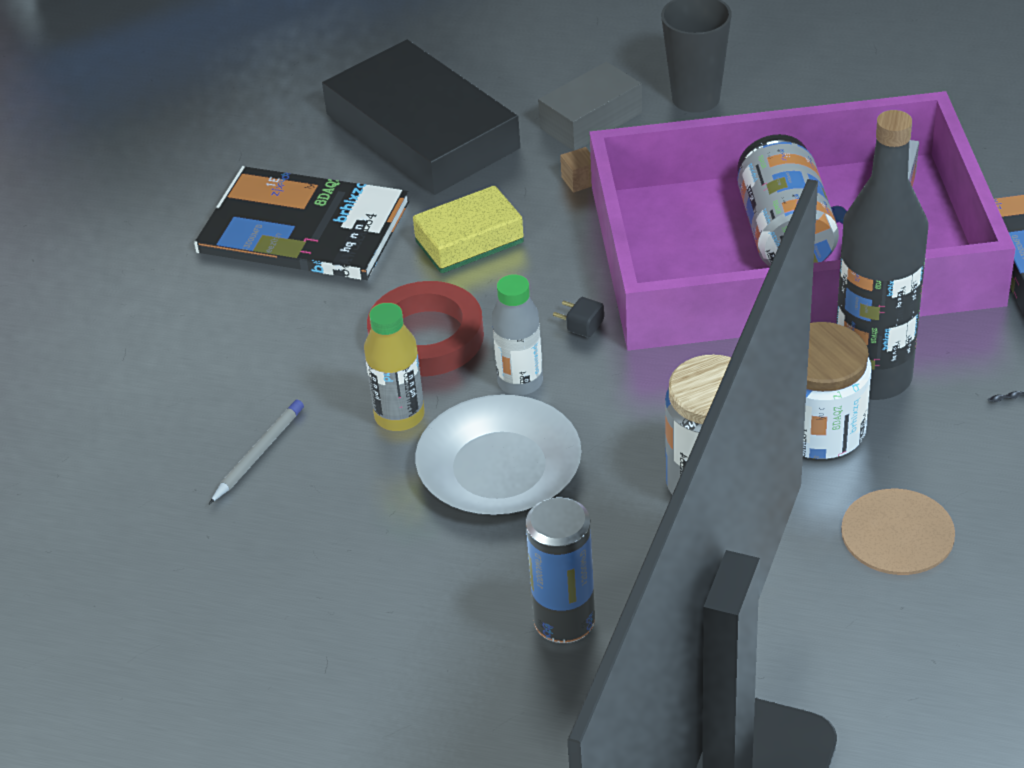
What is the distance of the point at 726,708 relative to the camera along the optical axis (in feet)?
4.928

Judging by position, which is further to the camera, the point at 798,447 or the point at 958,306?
the point at 958,306

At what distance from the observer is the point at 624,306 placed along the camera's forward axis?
2008 mm

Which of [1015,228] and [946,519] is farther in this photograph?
[1015,228]

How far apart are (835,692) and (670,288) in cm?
45.2

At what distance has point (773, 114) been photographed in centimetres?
216.9

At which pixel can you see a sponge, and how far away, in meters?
[468,229], 2.126 meters

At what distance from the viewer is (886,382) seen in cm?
194.7

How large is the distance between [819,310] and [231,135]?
718mm

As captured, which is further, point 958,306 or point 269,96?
point 269,96

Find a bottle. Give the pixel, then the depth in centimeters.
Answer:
(885, 261), 184.2 centimeters

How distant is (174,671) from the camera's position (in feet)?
5.827

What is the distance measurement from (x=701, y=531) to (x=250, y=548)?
61.7 centimetres

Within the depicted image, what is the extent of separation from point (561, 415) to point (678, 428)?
16.7cm

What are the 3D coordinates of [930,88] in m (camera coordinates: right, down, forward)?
(0.468, -0.331, 2.310)

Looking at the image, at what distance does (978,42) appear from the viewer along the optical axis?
7.769 feet

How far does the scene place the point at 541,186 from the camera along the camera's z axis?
87.62 inches

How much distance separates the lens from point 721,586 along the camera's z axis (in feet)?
4.738

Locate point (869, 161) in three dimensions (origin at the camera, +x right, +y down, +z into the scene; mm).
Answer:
(384, -239, 2218)
